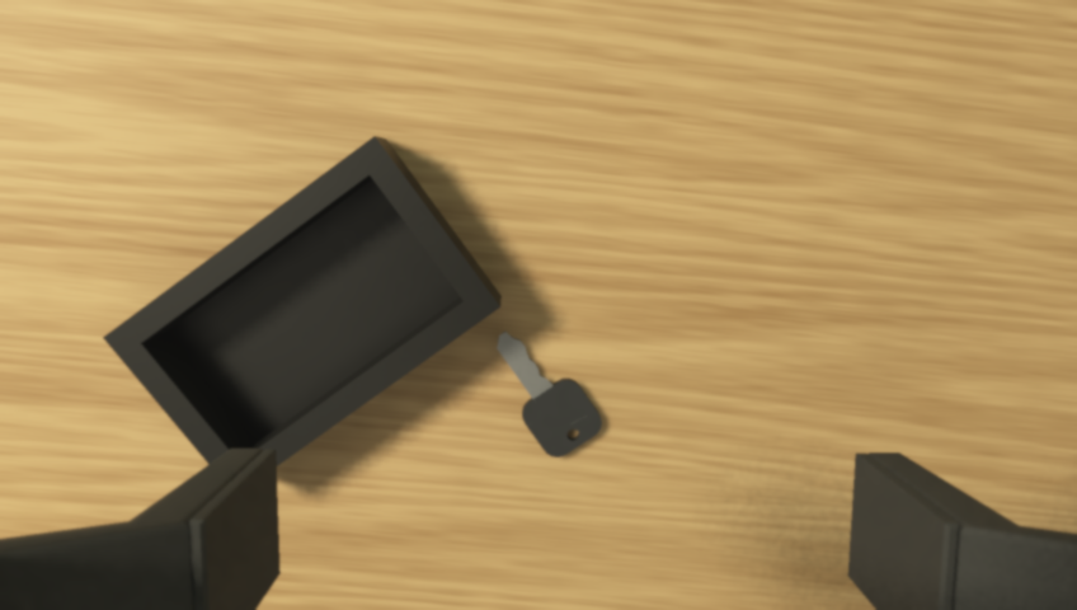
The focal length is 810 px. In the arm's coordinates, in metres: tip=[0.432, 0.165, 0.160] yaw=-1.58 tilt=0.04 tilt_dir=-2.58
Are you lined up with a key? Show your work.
Key: pixel (550, 403)
Going straight down, the gripper lands at: (538, 337)
Offset right in the image ≈ 0.003 m
Offset up in the image ≈ -0.021 m
Image right, in the arm's axes = (cos(yaw), sin(yaw)) = (cos(-1.58), sin(-1.58)) = (-0.009, -1.000)
Image up, in the arm's axes = (-sin(yaw), cos(yaw)) = (1.000, -0.009)
Move = offset right × image right + offset up × image up = 0.003 × (-0.009, -1.000) + (-0.021) × (1.000, -0.009) = (-0.021, -0.003) m
Target = tip + move = (0.432, 0.165) + (-0.021, -0.003) = (0.411, 0.162) m
Distance to move = √((-0.021)² + (-0.003)²) = 0.021 m
Lined up (within 0.02 m)? 0.021 ≥ 0.02, so no
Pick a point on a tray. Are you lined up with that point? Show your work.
Tray: pixel (307, 311)
Going straight down, the gripper lands at: (538, 337)
Offset right in the image ≈ -0.073 m
Offset up in the image ≈ 0.009 m
Image right, in the arm's axes = (cos(yaw), sin(yaw)) = (cos(-1.58), sin(-1.58)) = (-0.009, -1.000)
Image up, in the arm's axes = (-sin(yaw), cos(yaw)) = (1.000, -0.009)
Move = offset right × image right + offset up × image up = -0.073 × (-0.009, -1.000) + 0.009 × (1.000, -0.009) = (0.010, 0.073) m
Target = tip + move = (0.432, 0.165) + (0.010, 0.073) = (0.442, 0.238) m
Distance to move = √(0.010² + 0.073²) = 0.074 m
Lined up (within 0.02 m)? 0.074 ≥ 0.02, so no
